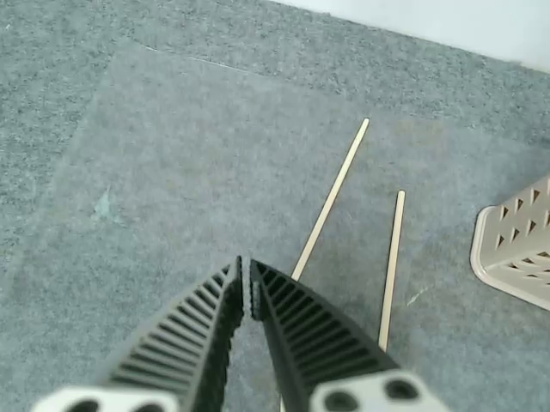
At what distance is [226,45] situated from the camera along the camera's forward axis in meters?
0.377

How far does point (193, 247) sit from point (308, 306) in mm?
203

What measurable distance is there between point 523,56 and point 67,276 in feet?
1.600

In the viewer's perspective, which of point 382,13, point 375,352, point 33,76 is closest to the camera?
point 375,352

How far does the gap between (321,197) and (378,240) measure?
0.058 m

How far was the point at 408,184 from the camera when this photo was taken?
1.134ft

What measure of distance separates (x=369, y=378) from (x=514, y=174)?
363mm

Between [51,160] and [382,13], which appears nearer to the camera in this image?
[51,160]

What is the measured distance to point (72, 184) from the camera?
11.79 inches

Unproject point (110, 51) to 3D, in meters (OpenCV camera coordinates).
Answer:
(-0.149, -0.141, 0.354)

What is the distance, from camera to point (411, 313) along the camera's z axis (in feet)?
0.983

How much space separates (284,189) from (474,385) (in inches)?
8.07

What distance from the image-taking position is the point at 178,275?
28.4 cm

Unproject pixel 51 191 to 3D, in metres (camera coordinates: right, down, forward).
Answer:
(-0.168, -0.011, 0.295)

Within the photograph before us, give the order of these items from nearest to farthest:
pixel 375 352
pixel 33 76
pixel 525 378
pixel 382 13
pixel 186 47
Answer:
pixel 375 352, pixel 525 378, pixel 33 76, pixel 186 47, pixel 382 13

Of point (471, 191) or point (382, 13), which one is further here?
point (382, 13)

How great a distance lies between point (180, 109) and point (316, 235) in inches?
6.37

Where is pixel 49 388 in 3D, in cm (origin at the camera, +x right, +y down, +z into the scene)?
(-14.2, 11.5, 24.6)

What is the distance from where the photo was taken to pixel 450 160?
0.362 m

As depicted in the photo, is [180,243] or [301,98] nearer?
[180,243]

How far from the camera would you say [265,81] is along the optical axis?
1.204ft

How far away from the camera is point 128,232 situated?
291 millimetres

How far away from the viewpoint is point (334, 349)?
3.46 inches
